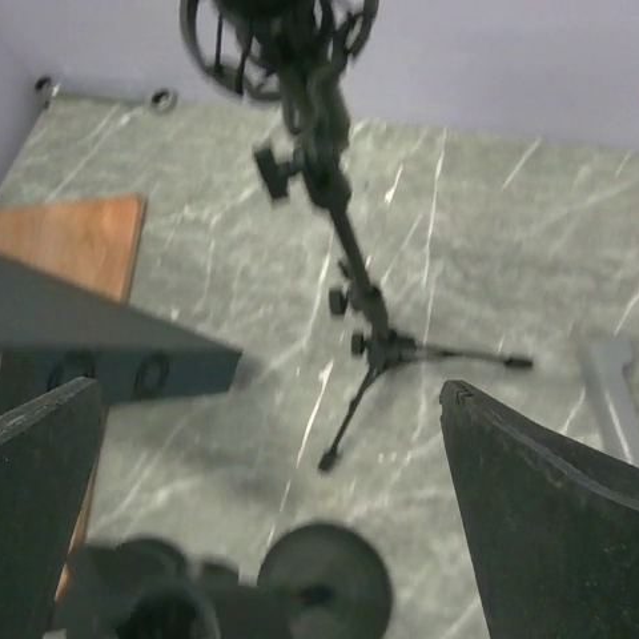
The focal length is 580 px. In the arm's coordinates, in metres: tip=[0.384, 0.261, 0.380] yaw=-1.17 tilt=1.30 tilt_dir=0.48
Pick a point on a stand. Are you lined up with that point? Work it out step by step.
Stand: at (316, 119)
Spot straight below the gripper: (416, 515)
Gap right in the picture ~ 0.001 m
Gap up in the picture ~ 0.140 m
Picture right, in the arm's axes = (cos(yaw), sin(yaw)) = (cos(-1.17), sin(-1.17)) = (0.390, -0.921)
Picture up, in the arm's axes = (-sin(yaw), cos(yaw)) = (0.921, 0.390)
Move = gap right * picture right + gap up * picture up = 0.001 * (0.390, -0.921) + 0.140 * (0.921, 0.390) = (0.129, 0.054) m
New position = tip + move = (0.384, 0.261) + (0.129, 0.054) = (0.513, 0.315) m
Distance to move = sqrt(0.129**2 + 0.054**2) = 0.140 m
Lined up (within 0.02 m)? 0.140 >= 0.02, so no
